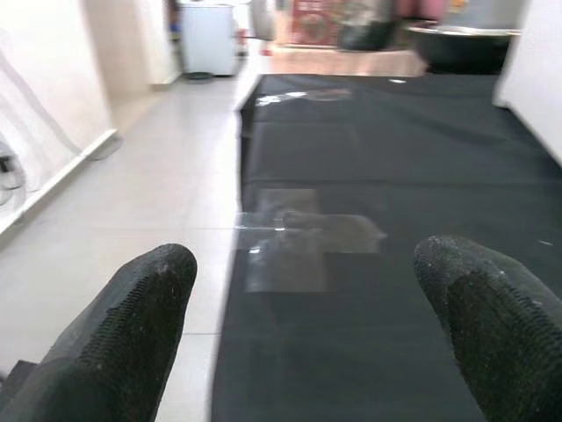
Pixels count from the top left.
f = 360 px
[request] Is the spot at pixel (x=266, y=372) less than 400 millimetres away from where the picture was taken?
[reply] Yes
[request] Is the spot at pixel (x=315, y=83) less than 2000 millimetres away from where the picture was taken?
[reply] Yes
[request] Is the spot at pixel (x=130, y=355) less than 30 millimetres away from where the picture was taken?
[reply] No
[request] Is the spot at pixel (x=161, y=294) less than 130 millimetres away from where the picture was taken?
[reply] Yes
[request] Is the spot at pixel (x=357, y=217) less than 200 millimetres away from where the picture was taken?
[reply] No
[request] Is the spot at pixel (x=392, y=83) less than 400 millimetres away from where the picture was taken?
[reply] No
